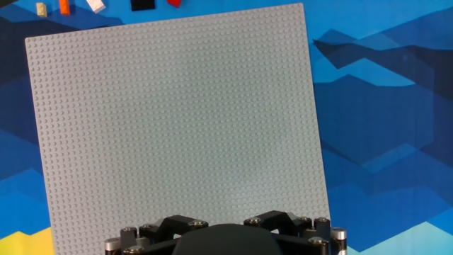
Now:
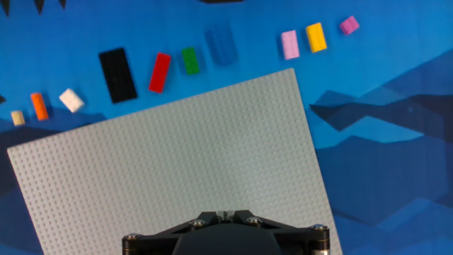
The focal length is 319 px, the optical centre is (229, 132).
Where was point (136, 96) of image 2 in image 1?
[154, 7]
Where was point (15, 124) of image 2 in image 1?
[38, 15]
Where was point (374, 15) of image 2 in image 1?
out of view
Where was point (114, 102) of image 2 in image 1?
[133, 9]
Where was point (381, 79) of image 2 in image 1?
[381, 26]
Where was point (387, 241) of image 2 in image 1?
[371, 181]
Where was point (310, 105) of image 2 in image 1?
[313, 41]
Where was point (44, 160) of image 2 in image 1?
[58, 54]
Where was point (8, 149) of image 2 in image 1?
[26, 39]
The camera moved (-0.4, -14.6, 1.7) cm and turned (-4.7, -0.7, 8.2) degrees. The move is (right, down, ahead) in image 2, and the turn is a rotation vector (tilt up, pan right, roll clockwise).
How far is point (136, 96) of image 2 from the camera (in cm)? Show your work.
In image 1: (154, 7)
Lens distortion: small
Corrected for the turn = (154, 7) rotated by (4.7, 0.7, -8.2) degrees = (136, -11)
Disparity in y = -11 - 96 = -107 px
Pixels from centre = -11 - 132 = -143 px
Depth = (focal length × move down - pixels from centre × move ahead) / disparity = (319 × (-14.6) - (-143) × 1.7) / (-107) = (-4657.4 - (-243.1)) / (-107) = -4414.3 / (-107) = 41.3 cm
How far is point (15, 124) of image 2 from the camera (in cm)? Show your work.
In image 1: (38, 15)
Lens distortion: small
Corrected for the turn = (38, 15) rotated by (4.7, 0.7, -8.2) degrees = (21, 15)
Disparity in y = 15 - 124 = -109 px
Pixels from centre = 15 - 132 = -117 px
Depth = (focal length × move down - pixels from centre × move ahead) / disparity = (319 × (-14.6) - (-117) × 1.7) / (-109) = (-4657.4 - (-198.9)) / (-109) = -4458.5 / (-109) = 40.9 cm
